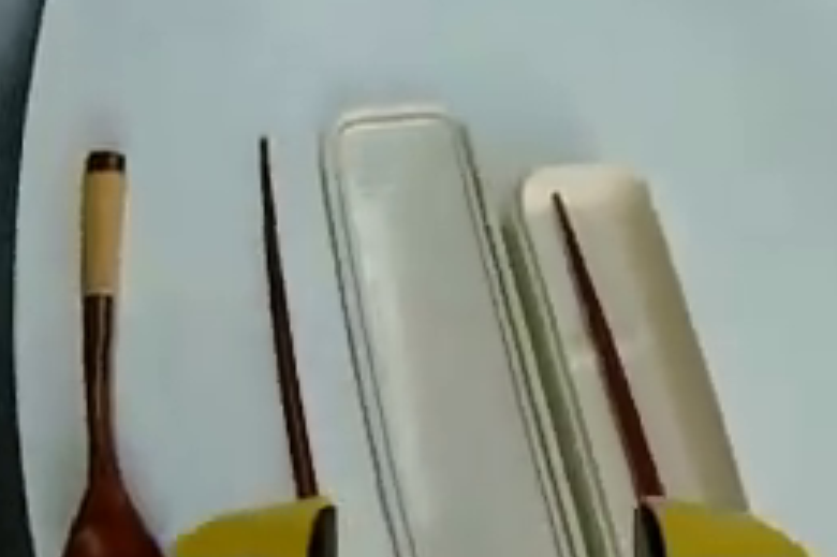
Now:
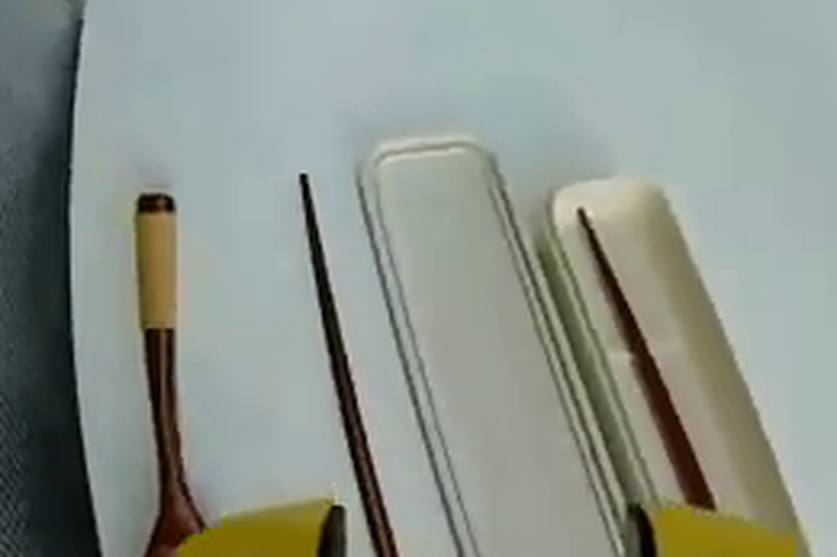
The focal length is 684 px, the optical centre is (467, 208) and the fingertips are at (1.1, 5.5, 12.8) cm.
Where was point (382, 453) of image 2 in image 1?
[321, 440]
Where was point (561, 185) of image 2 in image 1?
[536, 166]
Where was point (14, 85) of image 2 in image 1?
out of view
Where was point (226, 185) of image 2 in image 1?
[186, 143]
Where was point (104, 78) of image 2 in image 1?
[69, 30]
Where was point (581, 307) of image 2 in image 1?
[545, 299]
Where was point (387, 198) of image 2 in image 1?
[349, 168]
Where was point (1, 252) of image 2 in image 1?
out of view
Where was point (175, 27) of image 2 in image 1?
out of view
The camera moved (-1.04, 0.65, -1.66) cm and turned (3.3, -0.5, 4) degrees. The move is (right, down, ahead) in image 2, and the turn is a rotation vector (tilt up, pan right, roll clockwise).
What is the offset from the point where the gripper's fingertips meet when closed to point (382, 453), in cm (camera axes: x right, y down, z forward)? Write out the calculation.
Match in image 1: (321, 440)
Lens distortion: small
Without the rotation = (321, 440) rotated by (-3.3, 0.5, -4) degrees = (342, 494)
Shift in y = 494 − 453 = 41 px
Pixels from centre = 494 − 208 = 286 px
Depth = (focal length × move down − pixels from centre × move ahead) ÷ shift = (684 × 0.65 − 286 × (-1.66)) ÷ 41 = (444.6 − (-474.76)) ÷ 41 = 919.36 ÷ 41 = 22.4 cm
Right of the camera ≈ -2.9 cm
Down from the camera ≈ 8.5 cm
Offset = (right, down, depth) − fingertips = (-2.9, 8.5, 22.4) − (1.1, 5.5, 12.8) = (-4.0, 3.0, 9.6) cm
Would closing now pinch that exact spot? no
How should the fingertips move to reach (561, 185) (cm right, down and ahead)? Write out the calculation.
Match in image 1: (536, 166)
Lens distortion: small
Without the rotation = (536, 166) rotated by (-3.3, 0.5, -4) degrees = (540, 200)
Shift in x = 540 − 561 = -21 px
Pixels from centre = 540 − 467 = 73 px
Depth = (focal length × move right − pixels from centre × move ahead) ÷ shift = (684 × (-1.04) − 73 × (-1.66)) ÷ (-21) = (-711.36 − (-121.18)) ÷ (-21) = -590.18 ÷ (-21) = 28.1 cm
Right of the camera = (x − centre x) × depth ÷ focal length = (561 − 467) × 28.1 ÷ 684 = 3.9 cm
Down from the camera = (y − centre y) × depth ÷ focal length = (185 − 208) × 28.1 ÷ 684 = -0.9 cm
Offset = (right, down, depth) − fingertips = (3.9, -0.9, 28.1) − (1.1, 5.5, 12.8) = (2.8, -6.4, 15.3) cm
Would closing now pinch that exact spot? no
